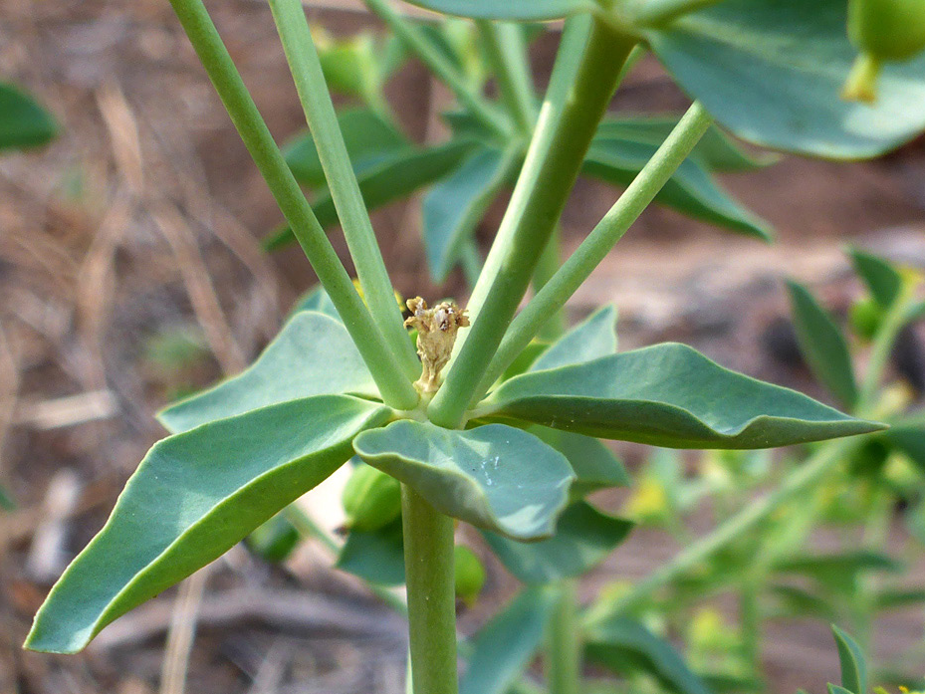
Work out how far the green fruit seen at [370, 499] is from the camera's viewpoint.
It's about 12.6 centimeters away.

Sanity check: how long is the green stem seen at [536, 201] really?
Estimated 2.8 centimeters.

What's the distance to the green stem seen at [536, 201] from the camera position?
9.2 centimeters, roughly.

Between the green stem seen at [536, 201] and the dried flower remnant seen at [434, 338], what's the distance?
1.6 centimeters

